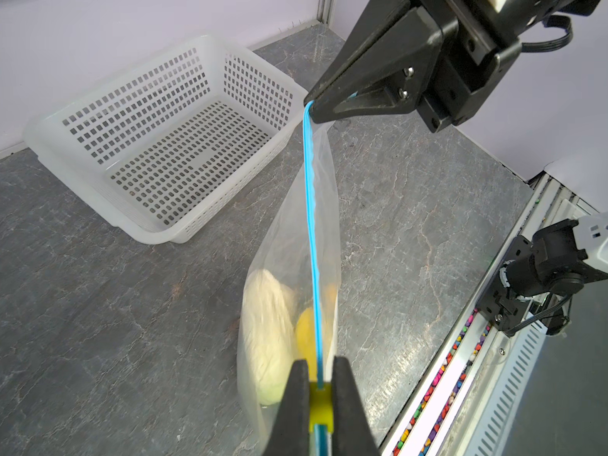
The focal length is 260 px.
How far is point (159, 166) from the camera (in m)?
0.464
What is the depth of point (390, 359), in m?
0.395
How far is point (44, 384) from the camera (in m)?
0.321
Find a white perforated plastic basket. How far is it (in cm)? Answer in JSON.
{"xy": [164, 140], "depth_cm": 49.2}
